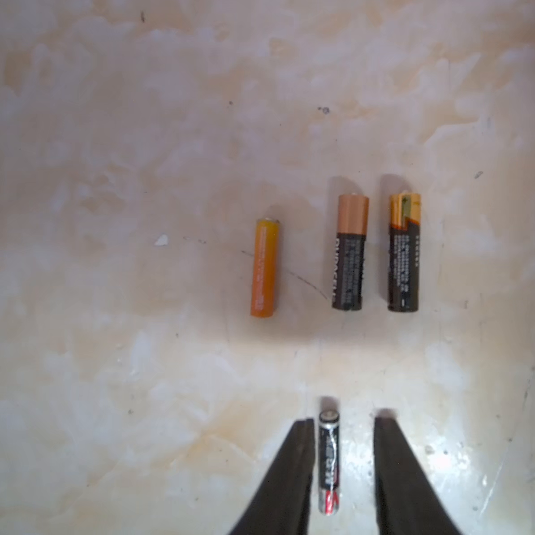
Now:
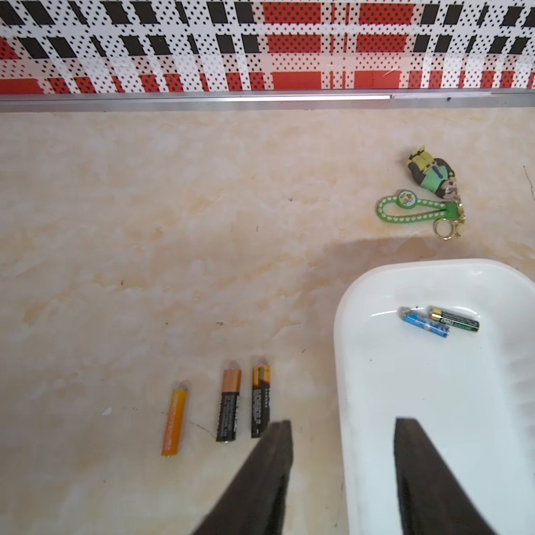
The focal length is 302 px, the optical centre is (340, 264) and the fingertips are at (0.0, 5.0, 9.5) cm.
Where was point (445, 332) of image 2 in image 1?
out of view
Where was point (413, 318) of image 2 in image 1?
out of view
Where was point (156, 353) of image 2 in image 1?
[220, 156]
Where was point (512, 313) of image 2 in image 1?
out of view
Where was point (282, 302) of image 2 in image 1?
[441, 74]
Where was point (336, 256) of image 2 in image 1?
out of view
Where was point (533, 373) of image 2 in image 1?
out of view
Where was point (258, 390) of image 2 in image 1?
[404, 236]
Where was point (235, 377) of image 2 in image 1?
[360, 209]
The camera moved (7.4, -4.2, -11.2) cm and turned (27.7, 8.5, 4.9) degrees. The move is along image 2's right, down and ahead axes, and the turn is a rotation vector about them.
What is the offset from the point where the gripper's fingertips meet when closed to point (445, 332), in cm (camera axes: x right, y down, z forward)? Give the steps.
Match in image 1: out of view, so can't triangulate
Estimated depth ≈ 26.9 cm
Right of the camera ≈ 9.3 cm
Down from the camera ≈ 5.6 cm
Offset = (right, down, depth) - fingertips = (9.3, 5.6, 26.9) - (0.0, 5.0, 9.5) = (9.3, 0.6, 17.4) cm
Is that point where the fingertips would close? no
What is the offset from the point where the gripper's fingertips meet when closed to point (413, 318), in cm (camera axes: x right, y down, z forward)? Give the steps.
Match in image 1: out of view, so can't triangulate
Estimated depth ≈ 27.1 cm
Right of the camera ≈ 6.6 cm
Down from the camera ≈ 4.5 cm
Offset = (right, down, depth) - fingertips = (6.6, 4.5, 27.1) - (0.0, 5.0, 9.5) = (6.6, -0.5, 17.6) cm
Is that point where the fingertips would close? no
